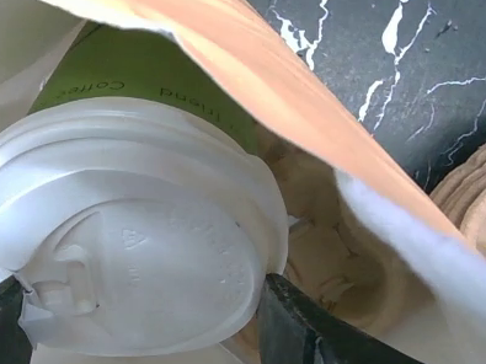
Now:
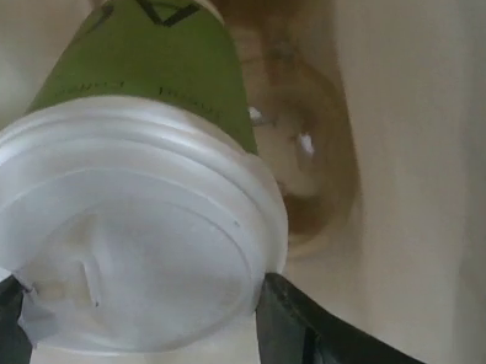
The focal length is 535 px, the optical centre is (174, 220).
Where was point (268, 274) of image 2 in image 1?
on the gripper
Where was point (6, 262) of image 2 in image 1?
moved
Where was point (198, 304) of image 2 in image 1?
moved
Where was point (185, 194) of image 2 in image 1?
moved
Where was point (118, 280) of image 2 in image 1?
moved
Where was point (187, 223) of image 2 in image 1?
moved
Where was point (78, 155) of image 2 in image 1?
moved
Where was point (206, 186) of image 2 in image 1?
moved
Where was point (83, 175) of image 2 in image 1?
moved
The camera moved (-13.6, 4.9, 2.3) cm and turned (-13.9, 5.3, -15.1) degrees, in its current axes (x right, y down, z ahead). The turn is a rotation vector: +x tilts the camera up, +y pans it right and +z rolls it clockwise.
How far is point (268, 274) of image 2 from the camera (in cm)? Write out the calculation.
Match in image 1: it moves with the camera, so can't triangulate
Estimated depth ≈ 14.0 cm
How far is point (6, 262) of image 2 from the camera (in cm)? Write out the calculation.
Match in image 1: it moved, so can't triangulate
Estimated depth ≈ 13.7 cm
